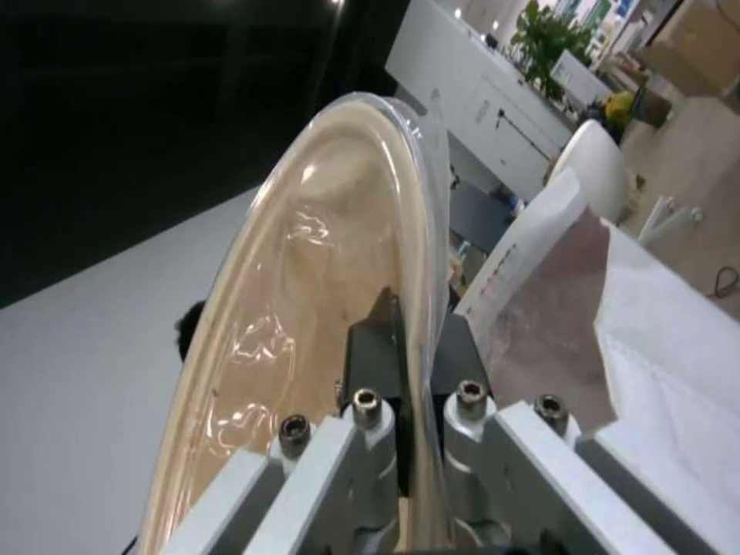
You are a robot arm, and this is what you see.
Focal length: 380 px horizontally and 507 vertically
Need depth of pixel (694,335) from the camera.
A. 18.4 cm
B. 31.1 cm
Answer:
A
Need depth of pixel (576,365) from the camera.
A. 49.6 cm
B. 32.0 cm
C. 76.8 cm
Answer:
B
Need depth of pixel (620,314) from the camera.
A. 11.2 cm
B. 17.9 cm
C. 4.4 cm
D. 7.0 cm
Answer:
B
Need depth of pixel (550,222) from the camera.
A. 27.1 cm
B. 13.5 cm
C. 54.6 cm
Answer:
A
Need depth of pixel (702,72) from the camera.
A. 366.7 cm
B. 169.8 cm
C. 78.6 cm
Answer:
B
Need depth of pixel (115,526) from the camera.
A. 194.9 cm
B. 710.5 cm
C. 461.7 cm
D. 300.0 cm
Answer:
A
